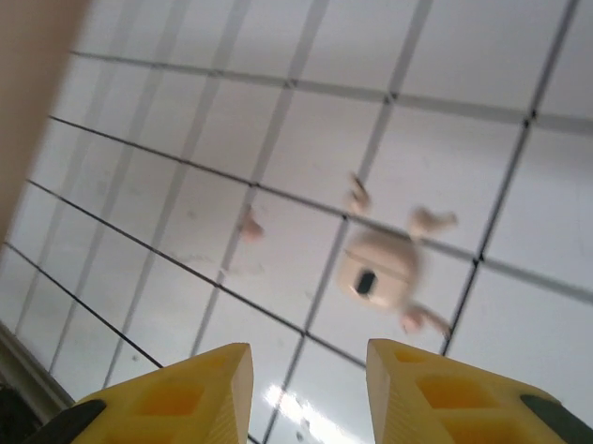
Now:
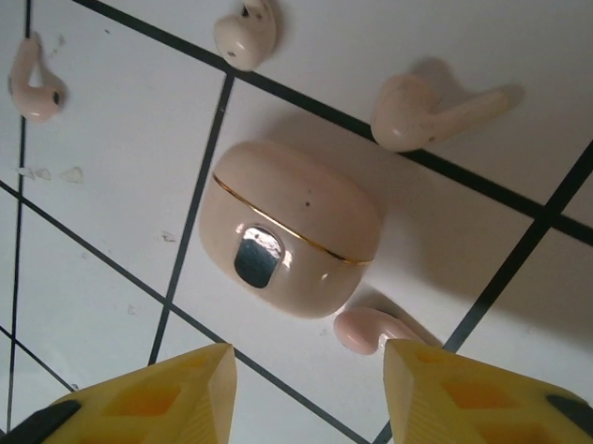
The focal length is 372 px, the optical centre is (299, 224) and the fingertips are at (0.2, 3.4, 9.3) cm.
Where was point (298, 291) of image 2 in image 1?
[385, 296]
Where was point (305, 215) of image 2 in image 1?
[388, 261]
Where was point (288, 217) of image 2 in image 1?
[381, 262]
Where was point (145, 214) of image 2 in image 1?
[296, 283]
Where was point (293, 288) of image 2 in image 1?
[383, 295]
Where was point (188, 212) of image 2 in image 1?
[321, 279]
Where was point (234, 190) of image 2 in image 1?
[356, 256]
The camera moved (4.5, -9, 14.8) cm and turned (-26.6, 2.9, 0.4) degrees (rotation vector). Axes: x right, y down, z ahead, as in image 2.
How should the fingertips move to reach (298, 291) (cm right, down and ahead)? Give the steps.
Match in image 1: (385, 296)
Lens distortion: small
Corrected for the turn = (385, 296) rotated by (26.6, -2.9, -0.4) degrees = (366, 119)
Shift in y = 119 - 291 = -172 px
Pixels from centre = 119 - 224 = -105 px
Depth = (focal length * move down - pixels from centre * move ahead) / shift = (372 * (-9) - (-105) * 14.8) / (-172) = (-3348 - (-1554)) / (-172) = -1794 / (-172) = 10.4 cm
Right of the camera = (x - centre x) * depth / focal length = (298 - 299) * 10.4 / 372 = 0.0 cm
Down from the camera = (y - centre y) * depth / focal length = (291 - 224) * 10.4 / 372 = 1.9 cm
Offset = (right, down, depth) - fingertips = (0.0, 1.9, 10.4) - (0.2, 3.4, 9.3) = (-0.2, -1.5, 1.1) cm
Would the fingertips close on that exact spot? no
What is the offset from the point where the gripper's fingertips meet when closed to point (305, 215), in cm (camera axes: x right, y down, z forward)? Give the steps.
Match in image 1: (388, 261)
Lens distortion: small
Corrected for the turn = (388, 261) rotated by (26.6, -2.9, -0.4) degrees = (373, 82)
Shift in y = 82 - 215 = -133 px
Pixels from centre = 82 - 224 = -142 px
Depth = (focal length * move down - pixels from centre * move ahead) / shift = (372 * (-9) - (-142) * 14.8) / (-133) = (-3348 - (-2101.6)) / (-133) = -1246.4 / (-133) = 9.4 cm
Right of the camera = (x - centre x) * depth / focal length = (305 - 299) * 9.4 / 372 = 0.2 cm
Down from the camera = (y - centre y) * depth / focal length = (215 - 224) * 9.4 / 372 = -0.2 cm
Offset = (right, down, depth) - fingertips = (0.2, -0.2, 9.4) - (0.2, 3.4, 9.3) = (0.0, -3.6, 0.1) cm
Would the fingertips close on that exact spot? no
